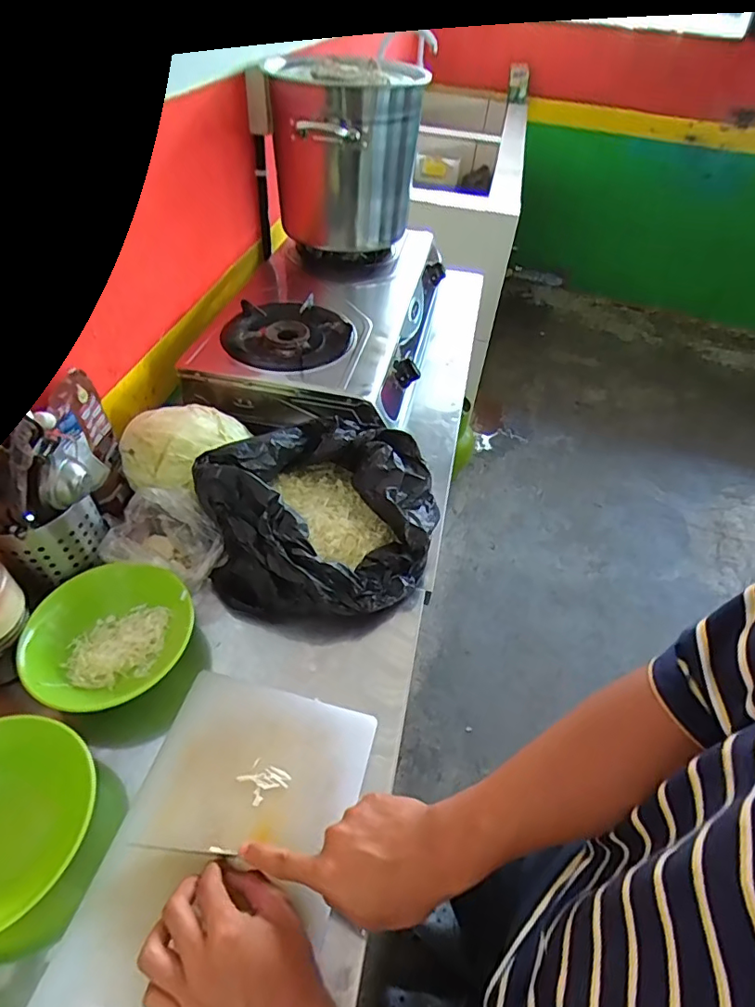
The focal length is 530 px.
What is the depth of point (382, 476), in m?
0.627
